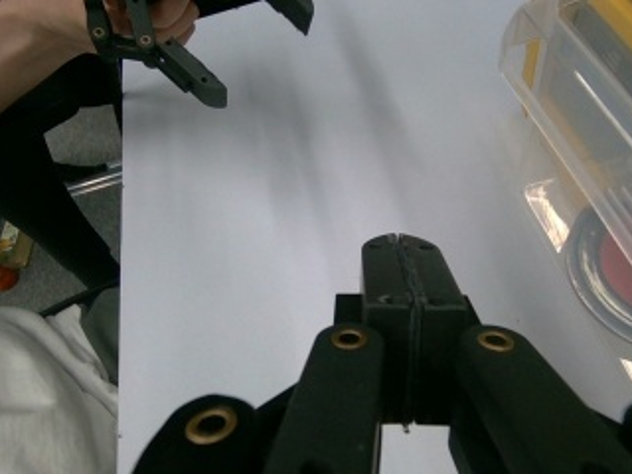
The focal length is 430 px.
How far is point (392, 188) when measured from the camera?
1.047 feet

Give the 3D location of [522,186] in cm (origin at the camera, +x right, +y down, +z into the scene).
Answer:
(14.8, -3.6, 29.6)

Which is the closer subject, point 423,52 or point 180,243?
point 180,243

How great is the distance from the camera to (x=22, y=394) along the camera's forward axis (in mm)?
348

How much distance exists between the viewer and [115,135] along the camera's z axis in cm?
131.8

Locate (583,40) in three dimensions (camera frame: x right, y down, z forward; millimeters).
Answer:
(146, -108, 222)

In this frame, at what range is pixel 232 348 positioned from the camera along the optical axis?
0.939 ft

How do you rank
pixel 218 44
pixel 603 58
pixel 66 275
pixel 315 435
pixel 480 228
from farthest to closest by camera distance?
pixel 66 275 → pixel 218 44 → pixel 480 228 → pixel 603 58 → pixel 315 435

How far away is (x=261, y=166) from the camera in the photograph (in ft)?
1.170

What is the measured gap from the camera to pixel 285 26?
44.2 cm

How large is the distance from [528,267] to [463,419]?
22.4cm

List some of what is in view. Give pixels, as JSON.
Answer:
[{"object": "clear drawer", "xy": [627, 186]}]

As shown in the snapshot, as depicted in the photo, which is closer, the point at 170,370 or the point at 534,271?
the point at 534,271

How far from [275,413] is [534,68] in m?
0.301

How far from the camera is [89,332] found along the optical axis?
42.2 centimetres

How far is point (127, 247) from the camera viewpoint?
0.345m

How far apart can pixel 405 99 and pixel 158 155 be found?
21.9cm

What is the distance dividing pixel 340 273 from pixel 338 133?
0.418 feet
